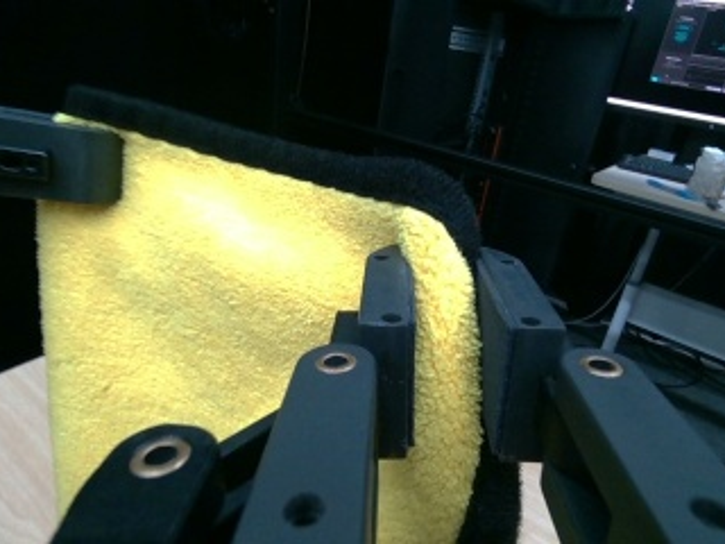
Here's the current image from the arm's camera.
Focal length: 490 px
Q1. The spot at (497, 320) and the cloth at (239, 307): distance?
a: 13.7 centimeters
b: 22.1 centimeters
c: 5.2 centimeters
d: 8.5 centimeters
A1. d

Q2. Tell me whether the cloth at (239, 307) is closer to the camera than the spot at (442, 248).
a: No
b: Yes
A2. a

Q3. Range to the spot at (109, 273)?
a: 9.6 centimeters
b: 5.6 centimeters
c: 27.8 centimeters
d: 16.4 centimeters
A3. d

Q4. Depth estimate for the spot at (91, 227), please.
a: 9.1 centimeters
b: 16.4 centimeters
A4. b

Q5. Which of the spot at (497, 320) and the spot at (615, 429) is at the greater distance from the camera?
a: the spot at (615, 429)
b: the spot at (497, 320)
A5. b

